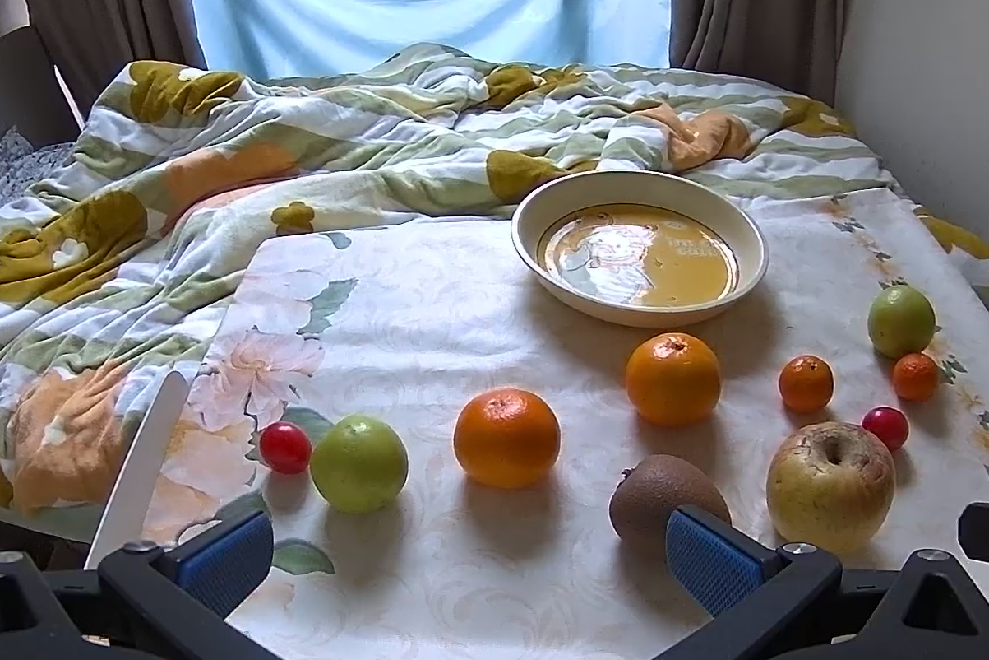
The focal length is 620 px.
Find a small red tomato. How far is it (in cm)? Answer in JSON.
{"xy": [284, 446], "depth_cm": 33.9}
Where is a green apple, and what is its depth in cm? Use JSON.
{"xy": [357, 465], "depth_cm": 30.6}
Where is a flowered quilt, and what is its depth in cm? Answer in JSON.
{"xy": [6, 379], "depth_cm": 70.7}
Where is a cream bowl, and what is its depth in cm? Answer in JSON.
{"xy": [562, 197], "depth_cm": 50.7}
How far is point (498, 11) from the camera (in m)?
1.439
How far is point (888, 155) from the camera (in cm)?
108.5
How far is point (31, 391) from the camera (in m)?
0.699
